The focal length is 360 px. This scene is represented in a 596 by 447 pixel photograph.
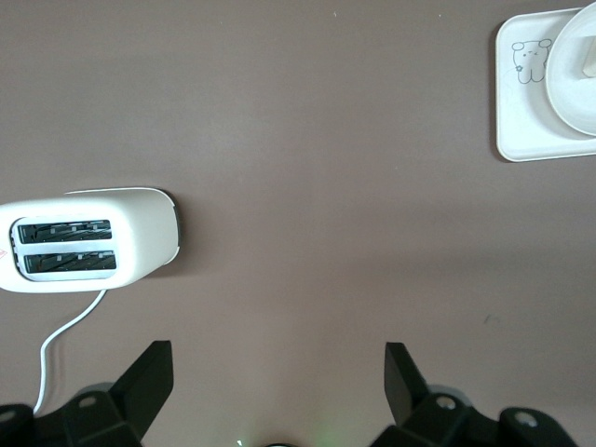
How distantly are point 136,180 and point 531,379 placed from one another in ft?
2.609

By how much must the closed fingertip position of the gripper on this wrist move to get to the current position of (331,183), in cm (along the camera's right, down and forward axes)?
(6.1, -13.6, 44.7)

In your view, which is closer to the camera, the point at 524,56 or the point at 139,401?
the point at 139,401

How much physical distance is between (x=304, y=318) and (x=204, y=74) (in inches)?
17.83

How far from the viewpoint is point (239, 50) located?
1.910 feet

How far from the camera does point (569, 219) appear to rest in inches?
23.79

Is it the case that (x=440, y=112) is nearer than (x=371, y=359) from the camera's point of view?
Yes

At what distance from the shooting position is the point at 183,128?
0.607 meters

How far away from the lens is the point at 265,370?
2.213ft

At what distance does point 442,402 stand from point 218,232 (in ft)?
1.847

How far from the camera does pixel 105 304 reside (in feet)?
2.182

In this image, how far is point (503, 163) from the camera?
594 mm

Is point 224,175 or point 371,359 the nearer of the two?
point 224,175

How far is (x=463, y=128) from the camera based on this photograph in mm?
588

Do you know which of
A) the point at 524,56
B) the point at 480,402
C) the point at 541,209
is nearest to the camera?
the point at 524,56

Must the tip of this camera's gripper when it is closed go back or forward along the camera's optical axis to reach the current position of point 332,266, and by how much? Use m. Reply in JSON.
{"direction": "forward", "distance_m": 0.471}

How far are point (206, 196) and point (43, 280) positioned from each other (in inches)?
10.41

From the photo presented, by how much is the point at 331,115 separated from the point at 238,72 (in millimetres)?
167

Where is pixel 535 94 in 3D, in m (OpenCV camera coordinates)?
(0.373, -0.212, 0.570)

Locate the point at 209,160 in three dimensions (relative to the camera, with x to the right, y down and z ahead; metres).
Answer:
(-0.156, -0.114, 0.614)

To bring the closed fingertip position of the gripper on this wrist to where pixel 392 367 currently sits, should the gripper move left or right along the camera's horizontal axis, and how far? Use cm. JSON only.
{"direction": "right", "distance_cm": 4.6}

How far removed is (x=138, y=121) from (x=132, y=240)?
24.0 cm

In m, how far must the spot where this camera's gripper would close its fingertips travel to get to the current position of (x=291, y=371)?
0.548

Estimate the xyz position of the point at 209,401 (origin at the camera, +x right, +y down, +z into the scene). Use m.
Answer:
(-0.175, 0.336, 0.691)

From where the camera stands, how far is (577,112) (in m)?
0.572

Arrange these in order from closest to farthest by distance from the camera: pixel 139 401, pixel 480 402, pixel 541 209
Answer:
1. pixel 139 401
2. pixel 541 209
3. pixel 480 402

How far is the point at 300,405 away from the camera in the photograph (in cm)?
68.4
